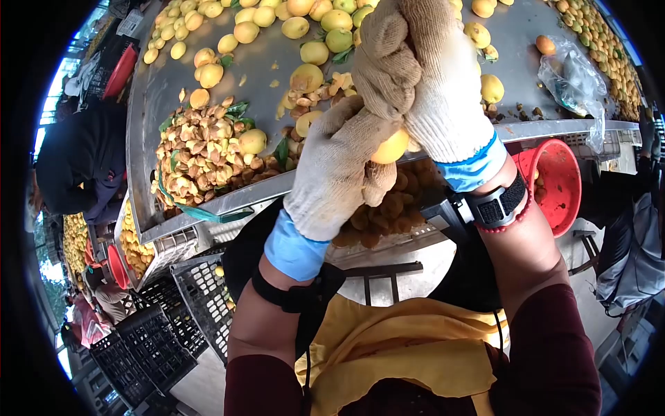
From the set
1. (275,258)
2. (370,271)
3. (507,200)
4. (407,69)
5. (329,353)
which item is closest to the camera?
(407,69)

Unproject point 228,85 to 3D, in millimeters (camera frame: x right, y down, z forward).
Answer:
(-245, -252, 314)

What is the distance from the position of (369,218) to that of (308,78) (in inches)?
14.89

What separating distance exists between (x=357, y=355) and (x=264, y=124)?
1.351 feet

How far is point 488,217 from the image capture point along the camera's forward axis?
15.9cm

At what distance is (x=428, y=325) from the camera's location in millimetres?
286

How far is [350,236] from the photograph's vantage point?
57.9 cm

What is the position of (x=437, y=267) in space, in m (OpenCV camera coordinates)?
(0.318, 0.203, 0.729)

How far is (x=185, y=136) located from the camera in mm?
304

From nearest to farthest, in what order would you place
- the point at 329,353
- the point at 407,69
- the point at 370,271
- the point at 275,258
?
the point at 407,69, the point at 275,258, the point at 329,353, the point at 370,271

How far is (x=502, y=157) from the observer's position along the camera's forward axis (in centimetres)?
13.0

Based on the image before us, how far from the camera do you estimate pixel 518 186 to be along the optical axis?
0.461 ft

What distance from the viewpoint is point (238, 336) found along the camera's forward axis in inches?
8.00

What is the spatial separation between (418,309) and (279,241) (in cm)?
25.6

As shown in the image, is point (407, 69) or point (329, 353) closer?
point (407, 69)

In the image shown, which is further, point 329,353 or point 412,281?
point 412,281

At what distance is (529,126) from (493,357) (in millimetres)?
329

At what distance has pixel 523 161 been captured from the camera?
486mm

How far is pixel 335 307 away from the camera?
342 millimetres

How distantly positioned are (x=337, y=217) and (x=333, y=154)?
56 mm

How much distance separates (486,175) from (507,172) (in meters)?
0.02

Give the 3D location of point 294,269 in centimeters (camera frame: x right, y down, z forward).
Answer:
(-5.4, 5.4, 19.1)
